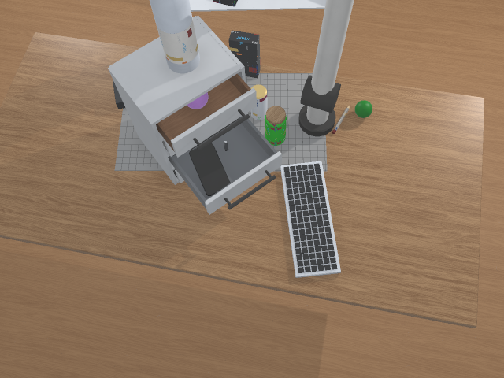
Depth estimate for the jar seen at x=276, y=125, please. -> 1.62 meters.
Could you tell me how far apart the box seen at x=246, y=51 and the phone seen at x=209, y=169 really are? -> 0.42 meters.
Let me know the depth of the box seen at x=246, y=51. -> 1.72 meters.
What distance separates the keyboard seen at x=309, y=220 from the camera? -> 1.61 meters.
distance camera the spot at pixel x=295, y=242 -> 1.58 meters.
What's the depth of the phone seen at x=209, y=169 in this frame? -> 1.58 meters.
